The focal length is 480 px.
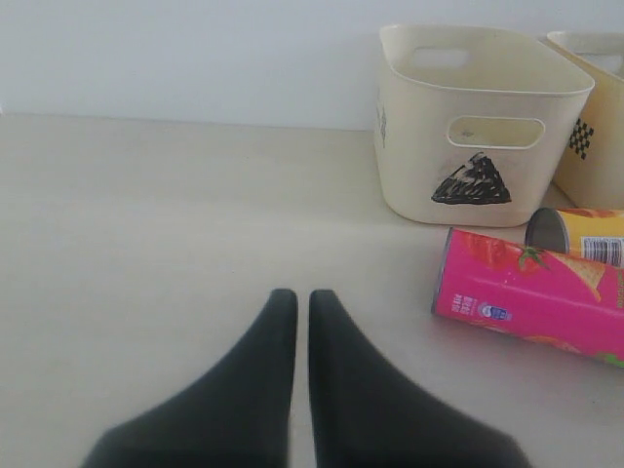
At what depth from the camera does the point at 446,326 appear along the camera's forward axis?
369 millimetres

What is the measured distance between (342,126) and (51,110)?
0.40m

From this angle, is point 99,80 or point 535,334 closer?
point 535,334

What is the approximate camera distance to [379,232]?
0.47m

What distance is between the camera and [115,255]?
16.60 inches

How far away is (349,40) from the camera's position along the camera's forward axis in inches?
24.23

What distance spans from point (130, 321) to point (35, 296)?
8.3 centimetres

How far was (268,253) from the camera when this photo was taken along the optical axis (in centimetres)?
43.4

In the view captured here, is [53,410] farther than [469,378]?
No

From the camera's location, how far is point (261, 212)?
19.33 inches

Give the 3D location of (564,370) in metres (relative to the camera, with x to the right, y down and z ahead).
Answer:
(0.178, 0.110, 0.340)

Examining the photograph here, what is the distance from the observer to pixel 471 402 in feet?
1.03

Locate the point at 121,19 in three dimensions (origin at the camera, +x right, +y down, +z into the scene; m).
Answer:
(-0.232, -0.237, 0.598)

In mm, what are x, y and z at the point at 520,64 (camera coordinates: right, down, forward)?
(249, -175, 574)

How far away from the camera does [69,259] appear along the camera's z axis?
41.5cm

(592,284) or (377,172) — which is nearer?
(592,284)

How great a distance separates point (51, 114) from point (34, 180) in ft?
0.61

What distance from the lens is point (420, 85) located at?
40.6 centimetres

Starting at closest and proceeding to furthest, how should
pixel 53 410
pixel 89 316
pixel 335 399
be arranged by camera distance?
1. pixel 335 399
2. pixel 53 410
3. pixel 89 316

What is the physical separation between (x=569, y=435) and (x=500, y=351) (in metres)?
0.07

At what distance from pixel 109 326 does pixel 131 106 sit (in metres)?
0.39

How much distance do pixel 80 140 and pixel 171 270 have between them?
294 millimetres

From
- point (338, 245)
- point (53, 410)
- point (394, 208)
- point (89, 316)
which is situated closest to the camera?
point (53, 410)
